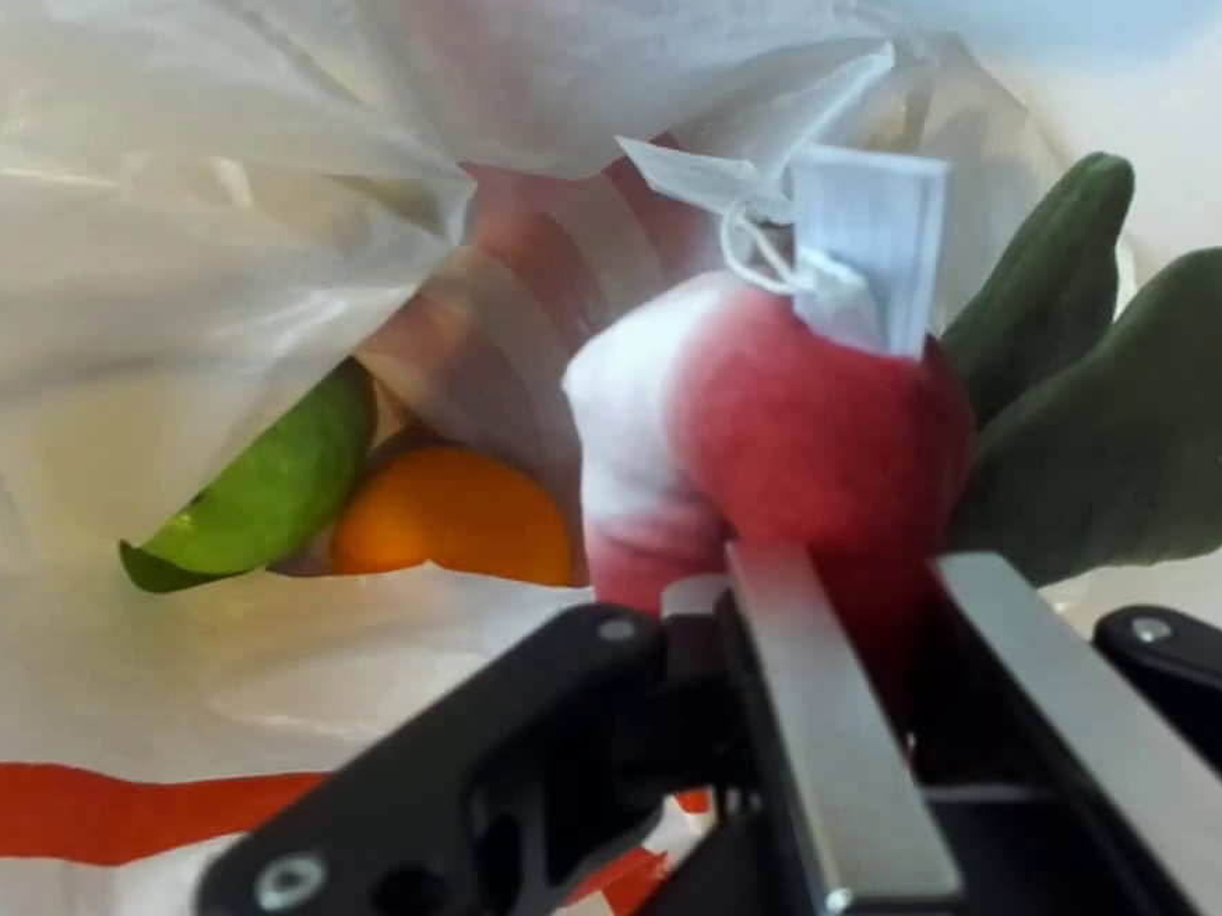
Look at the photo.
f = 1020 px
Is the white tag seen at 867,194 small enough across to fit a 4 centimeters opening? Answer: Yes.
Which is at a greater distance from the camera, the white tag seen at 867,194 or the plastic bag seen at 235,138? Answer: The plastic bag.
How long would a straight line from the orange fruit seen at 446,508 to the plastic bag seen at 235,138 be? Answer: Roughly 12.8 centimeters.
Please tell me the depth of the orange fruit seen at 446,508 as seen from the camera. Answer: Roughly 30.8 centimeters.
